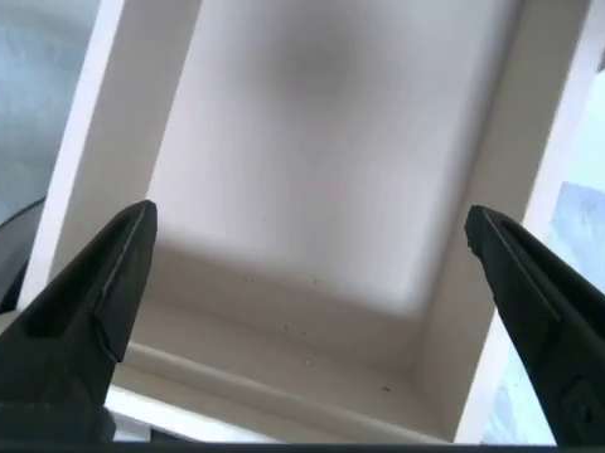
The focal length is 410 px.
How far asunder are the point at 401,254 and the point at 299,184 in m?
0.122

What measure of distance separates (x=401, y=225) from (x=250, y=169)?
0.525ft

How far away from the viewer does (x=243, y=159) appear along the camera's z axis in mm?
412

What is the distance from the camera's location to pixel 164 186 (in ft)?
1.367

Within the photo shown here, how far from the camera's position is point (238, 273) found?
0.423 meters

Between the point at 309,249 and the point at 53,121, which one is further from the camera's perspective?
the point at 53,121

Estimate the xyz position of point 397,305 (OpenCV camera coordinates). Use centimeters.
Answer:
(9.4, 7.9, 41.5)

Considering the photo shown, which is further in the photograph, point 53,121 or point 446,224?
point 53,121

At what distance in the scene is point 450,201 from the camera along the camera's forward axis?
1.318 ft

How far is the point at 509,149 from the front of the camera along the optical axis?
1.074 feet

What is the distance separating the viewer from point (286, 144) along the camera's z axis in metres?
0.409

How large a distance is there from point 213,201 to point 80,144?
0.160 m

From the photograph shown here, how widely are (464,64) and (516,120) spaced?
0.099 meters

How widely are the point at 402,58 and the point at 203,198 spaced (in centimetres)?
23.9

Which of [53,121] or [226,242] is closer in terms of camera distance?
[226,242]

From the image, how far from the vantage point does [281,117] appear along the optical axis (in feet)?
1.335

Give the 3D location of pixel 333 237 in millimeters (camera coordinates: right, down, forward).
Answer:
(30, 11, 413)

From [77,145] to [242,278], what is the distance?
0.680 ft

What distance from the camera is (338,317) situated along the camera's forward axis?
42.1 centimetres

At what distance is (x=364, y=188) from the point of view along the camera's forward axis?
1.338 feet

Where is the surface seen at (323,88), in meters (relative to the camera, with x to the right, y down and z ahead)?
(0.020, -0.135, 0.403)
